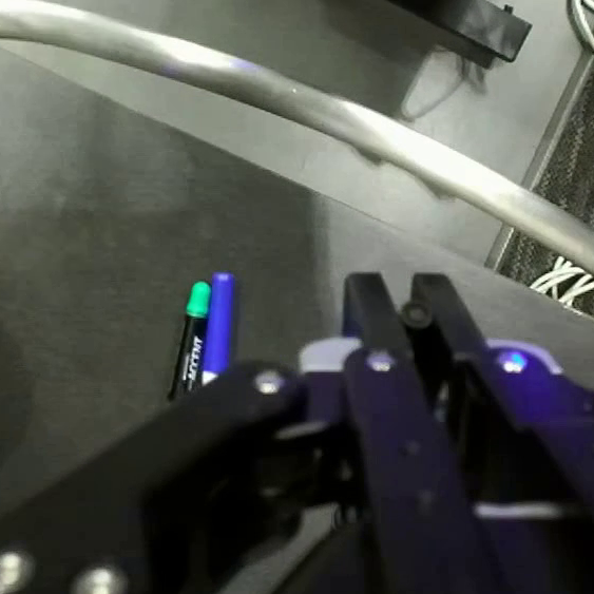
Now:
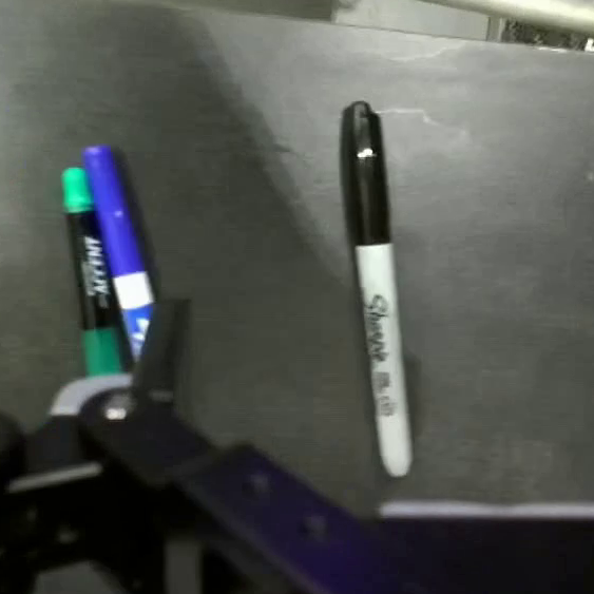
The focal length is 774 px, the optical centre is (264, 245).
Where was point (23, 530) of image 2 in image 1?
on the gripper
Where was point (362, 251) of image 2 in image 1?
hidden
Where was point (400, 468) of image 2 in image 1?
hidden
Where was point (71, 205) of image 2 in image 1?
[191, 310]
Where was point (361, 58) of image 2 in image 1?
[432, 270]
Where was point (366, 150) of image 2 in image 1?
hidden
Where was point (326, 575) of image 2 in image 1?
on the gripper
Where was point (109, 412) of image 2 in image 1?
on the gripper
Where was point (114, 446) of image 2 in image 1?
on the gripper
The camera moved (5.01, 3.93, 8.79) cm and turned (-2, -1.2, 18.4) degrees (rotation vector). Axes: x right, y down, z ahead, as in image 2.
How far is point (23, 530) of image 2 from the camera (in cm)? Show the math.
Same point in image 1: it moves with the camera, so can't triangulate
Depth by eye ≈ 10.9 cm
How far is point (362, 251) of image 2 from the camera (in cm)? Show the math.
Same point in image 1: hidden, so can't triangulate
Depth by eye ≈ 27.4 cm
